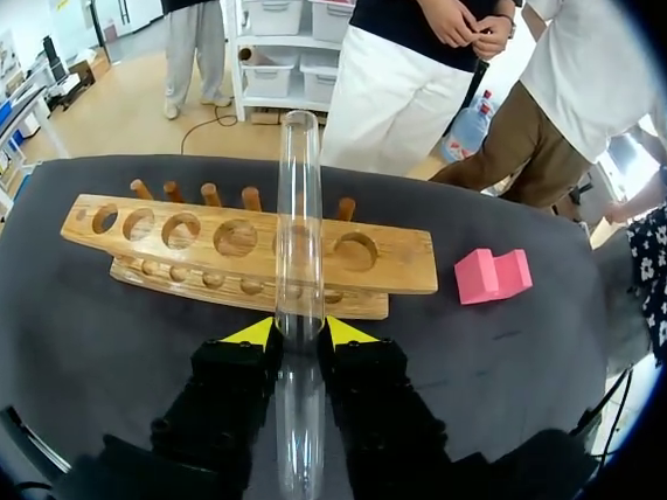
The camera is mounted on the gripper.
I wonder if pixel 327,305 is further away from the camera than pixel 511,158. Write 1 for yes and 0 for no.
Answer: 0
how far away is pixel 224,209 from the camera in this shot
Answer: Approx. 12 cm.
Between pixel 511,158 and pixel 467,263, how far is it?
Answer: Approx. 65 cm.
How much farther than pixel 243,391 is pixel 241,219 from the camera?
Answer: Approx. 5 cm.
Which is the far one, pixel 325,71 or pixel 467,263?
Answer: Pixel 325,71.
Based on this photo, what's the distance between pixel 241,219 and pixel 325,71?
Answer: Approx. 130 cm.
